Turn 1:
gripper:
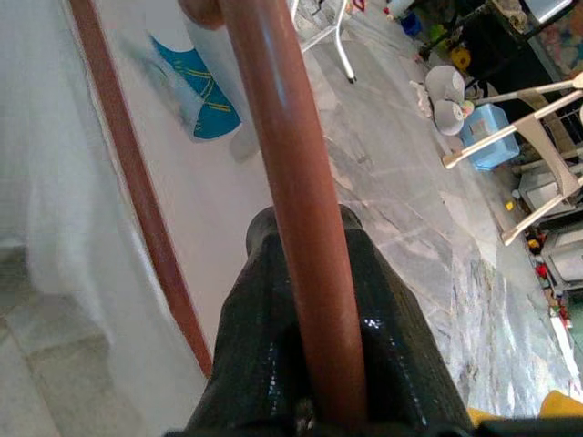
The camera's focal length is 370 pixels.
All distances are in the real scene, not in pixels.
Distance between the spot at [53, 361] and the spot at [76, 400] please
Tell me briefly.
I'd say 81 mm.
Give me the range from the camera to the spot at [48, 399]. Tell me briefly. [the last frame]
That's 637 mm.
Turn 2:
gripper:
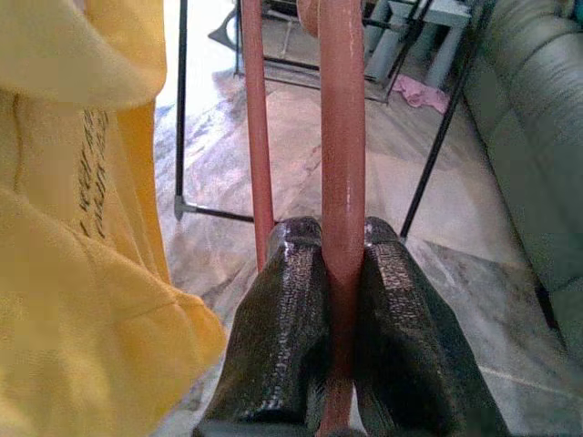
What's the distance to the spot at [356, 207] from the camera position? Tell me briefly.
Maybe 72 mm.
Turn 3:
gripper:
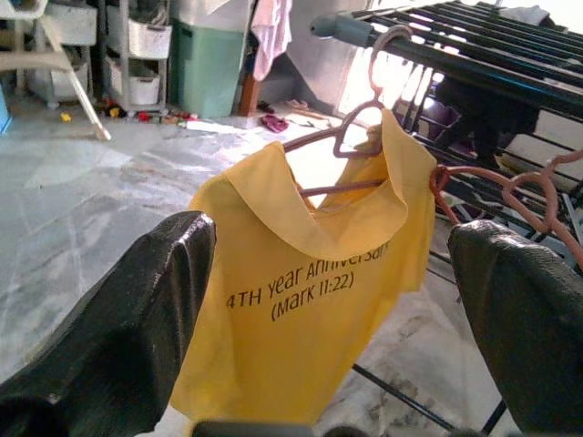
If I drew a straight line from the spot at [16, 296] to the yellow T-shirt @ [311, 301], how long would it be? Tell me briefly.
Straight line: 921 mm.
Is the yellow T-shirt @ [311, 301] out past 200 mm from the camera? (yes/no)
Yes.
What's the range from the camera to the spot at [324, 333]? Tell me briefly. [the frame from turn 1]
Its depth is about 57 mm.
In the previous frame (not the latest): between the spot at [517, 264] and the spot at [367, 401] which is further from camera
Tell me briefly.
The spot at [517, 264] lies farther out.
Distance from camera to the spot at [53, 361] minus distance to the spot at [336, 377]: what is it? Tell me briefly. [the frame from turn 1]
597 mm, approximately.
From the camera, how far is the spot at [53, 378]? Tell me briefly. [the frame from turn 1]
About 648 mm from the camera.
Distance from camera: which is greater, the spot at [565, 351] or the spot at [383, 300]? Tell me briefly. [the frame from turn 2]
Farther: the spot at [565, 351]
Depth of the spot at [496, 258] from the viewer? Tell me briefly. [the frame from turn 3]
I'd estimate 80 mm.
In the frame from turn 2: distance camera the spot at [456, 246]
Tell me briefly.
Estimated at 1020 mm.
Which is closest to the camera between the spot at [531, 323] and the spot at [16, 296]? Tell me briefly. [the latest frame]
Going with the spot at [531, 323].
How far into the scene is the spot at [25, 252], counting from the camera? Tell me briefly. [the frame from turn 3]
It's roughly 1078 mm from the lens.
